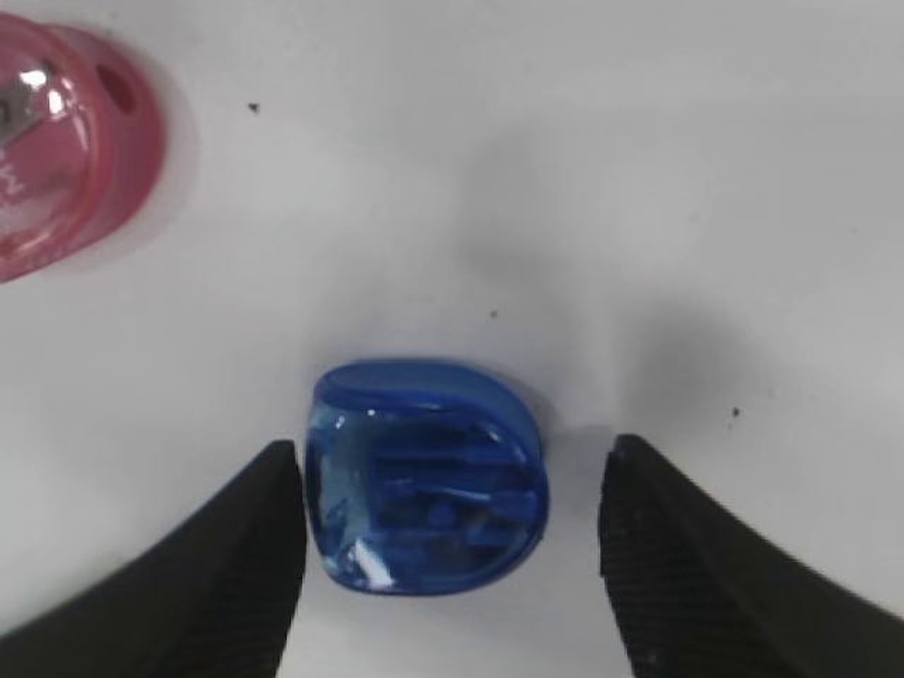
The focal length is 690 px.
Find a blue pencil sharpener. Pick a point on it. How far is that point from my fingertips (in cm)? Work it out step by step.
Where the fingertips would meet: at (447, 457), depth ≈ 12.1 cm
Blue pencil sharpener: at (425, 479), depth ≈ 11.2 cm
Forward = object depth − fingertip depth = 11.2 − 12.1 = -0.9 cm
Right of the fingertips ≈ -0.3 cm
Down from the fingertips ≈ 0.2 cm
Distance = √(forward² + right² + down²) = √((-0.9)² + (-0.3)² + 0.2²) = 1.0 cm
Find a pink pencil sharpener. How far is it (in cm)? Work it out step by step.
Pixel: (64, 149)
Edges: (83, 31), (83, 247)
Size in pixels = 247 − 31 = 216 px
Physical size ≈ 3.3 cm
Depth = focal length × physical size ÷ size in pixels = 690 × 3.3 ÷ 216 = 10.5 cm
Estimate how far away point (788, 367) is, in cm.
11.9
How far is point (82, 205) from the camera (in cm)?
10.7
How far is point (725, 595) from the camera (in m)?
0.07
